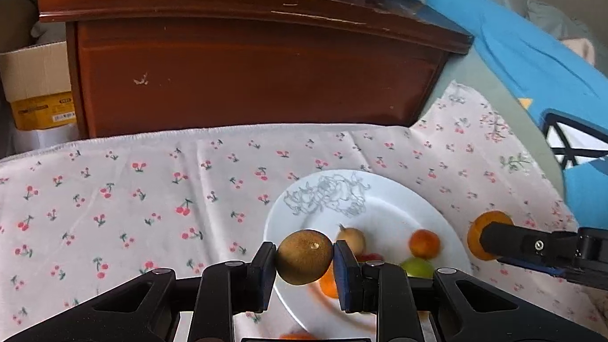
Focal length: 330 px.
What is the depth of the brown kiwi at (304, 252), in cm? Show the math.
Actual size ≈ 2.5 cm
Edge pixels: (304, 229), (304, 284)
Apparent size = 284 - 229 = 55 px
Depth = focal length × actual size / apparent size = 330 × 2.5 / 55 = 15.0 cm
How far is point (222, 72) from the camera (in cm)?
30.8
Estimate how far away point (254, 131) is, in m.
0.368
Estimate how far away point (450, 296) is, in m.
0.079
